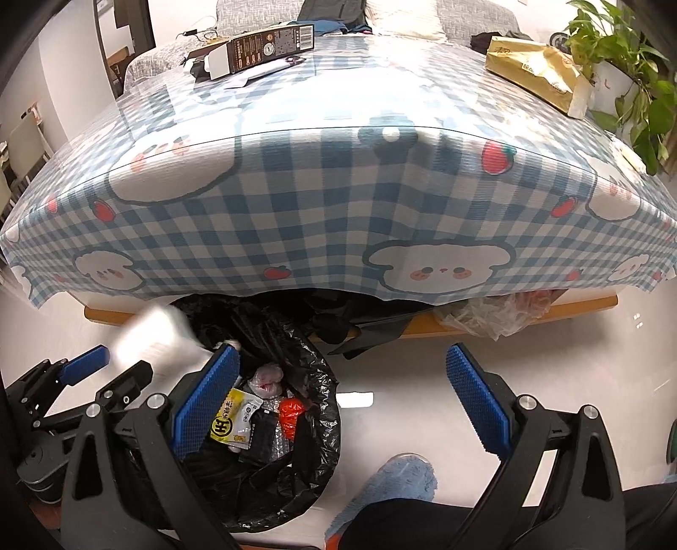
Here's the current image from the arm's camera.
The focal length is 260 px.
(1) For my depth test, please say which of the surface at (250, 64) and the surface at (379, 93) is the farther object.
Solution: the surface at (250, 64)
(2) Say which is more distant from the camera: the surface at (364, 287) or the surface at (260, 377).
Solution: the surface at (260, 377)
(3) Can you see whether the surface at (364, 275) or the surface at (422, 309) is farther from the camera?
Solution: the surface at (422, 309)
(4) Is the surface at (413, 482) more distant from the camera than 60 centimetres?
Solution: nope
